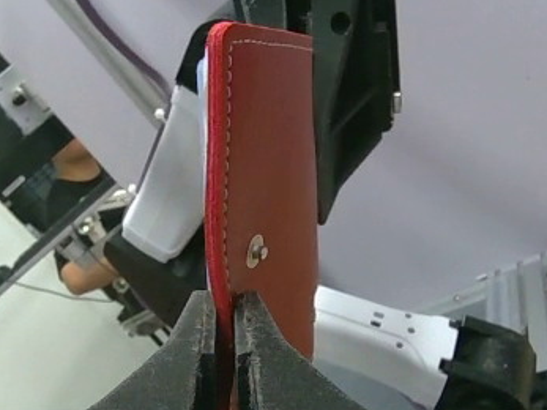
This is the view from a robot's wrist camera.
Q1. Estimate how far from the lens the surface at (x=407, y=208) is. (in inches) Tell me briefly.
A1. The estimated depth of the surface at (x=407, y=208) from the camera is 31.7 inches.

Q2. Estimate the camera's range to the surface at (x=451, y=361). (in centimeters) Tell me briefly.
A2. The distance between the lens and the surface at (x=451, y=361) is 50.3 centimeters.

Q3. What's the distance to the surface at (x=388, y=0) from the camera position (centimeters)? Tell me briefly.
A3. In camera coordinates, the surface at (x=388, y=0) has a depth of 29.4 centimeters.

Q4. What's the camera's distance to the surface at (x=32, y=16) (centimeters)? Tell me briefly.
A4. The camera sees the surface at (x=32, y=16) at a depth of 99.3 centimeters.

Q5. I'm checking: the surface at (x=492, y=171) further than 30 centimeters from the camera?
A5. yep

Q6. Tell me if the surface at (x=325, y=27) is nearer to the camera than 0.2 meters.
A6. nope

